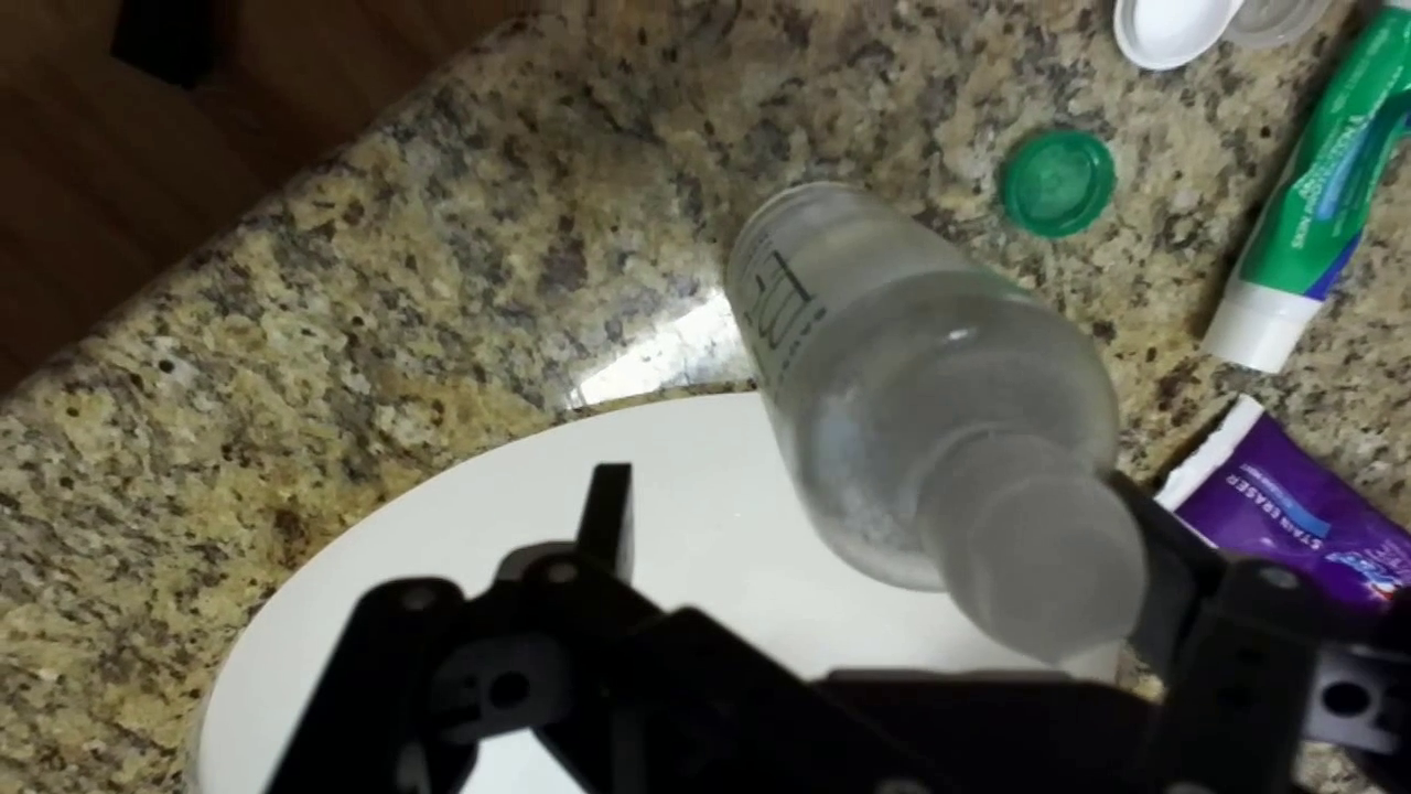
Horizontal position check: is the green cap at x=1061, y=174 right or left of the green tube at x=1305, y=238 in the image?
Answer:
left
So if the purple tube at x=1251, y=492 were to go to where the green cap at x=1061, y=174 is, what's that move in the camera's left/right, up/down and forward/back? Answer in inches.
Answer:
3.1 inches to the left, 3.8 inches up, 1.4 inches back
Compared to the purple tube at x=1251, y=492, is the green tube at x=1305, y=238 down or up on screen?
Answer:
up
Is the green cap at x=1061, y=174 narrow enough to be grasped by fingers that can open only to 0.6 inches?
Answer:
no
